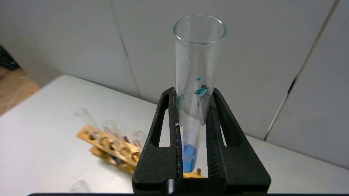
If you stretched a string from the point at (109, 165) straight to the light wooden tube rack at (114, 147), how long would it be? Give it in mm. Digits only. 90
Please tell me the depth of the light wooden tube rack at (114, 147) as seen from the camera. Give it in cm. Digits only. 37.9
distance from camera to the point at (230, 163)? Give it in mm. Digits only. 82
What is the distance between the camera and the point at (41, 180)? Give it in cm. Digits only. 42.3
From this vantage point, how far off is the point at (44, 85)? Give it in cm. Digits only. 96.0
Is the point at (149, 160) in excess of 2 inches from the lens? Yes
